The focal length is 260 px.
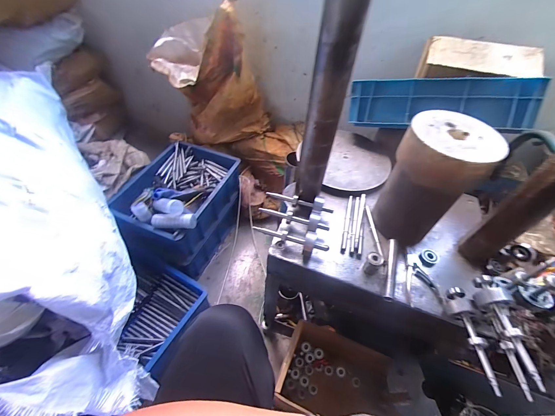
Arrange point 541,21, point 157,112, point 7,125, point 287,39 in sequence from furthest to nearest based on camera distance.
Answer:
point 157,112, point 287,39, point 541,21, point 7,125

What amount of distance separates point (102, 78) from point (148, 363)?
1393mm

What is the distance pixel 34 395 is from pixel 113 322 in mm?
156

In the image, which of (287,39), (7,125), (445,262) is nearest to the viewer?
(445,262)

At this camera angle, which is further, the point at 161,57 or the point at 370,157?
the point at 161,57

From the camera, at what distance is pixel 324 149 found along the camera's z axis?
0.536 metres

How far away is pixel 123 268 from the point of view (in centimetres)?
62.8

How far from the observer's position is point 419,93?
67.8 centimetres

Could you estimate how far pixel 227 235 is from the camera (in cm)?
110.0

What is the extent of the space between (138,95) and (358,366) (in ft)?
5.435

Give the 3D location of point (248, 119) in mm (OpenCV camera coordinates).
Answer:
(-122, -370, 1084)

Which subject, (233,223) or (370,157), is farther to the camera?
(233,223)

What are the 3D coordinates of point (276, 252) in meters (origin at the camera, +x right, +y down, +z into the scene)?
(-0.002, 0.097, 0.561)

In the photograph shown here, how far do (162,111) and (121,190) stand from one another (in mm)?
809

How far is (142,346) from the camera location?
75.1cm

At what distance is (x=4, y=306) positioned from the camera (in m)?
0.430

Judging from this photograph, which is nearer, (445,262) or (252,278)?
(445,262)

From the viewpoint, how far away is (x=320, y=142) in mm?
517

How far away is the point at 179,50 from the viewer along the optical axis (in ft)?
3.158

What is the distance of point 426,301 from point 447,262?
0.118 metres

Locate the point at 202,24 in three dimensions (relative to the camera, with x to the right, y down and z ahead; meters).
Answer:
(-0.286, -0.703, 0.990)

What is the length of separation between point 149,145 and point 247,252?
934mm

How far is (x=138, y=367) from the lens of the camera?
609 mm
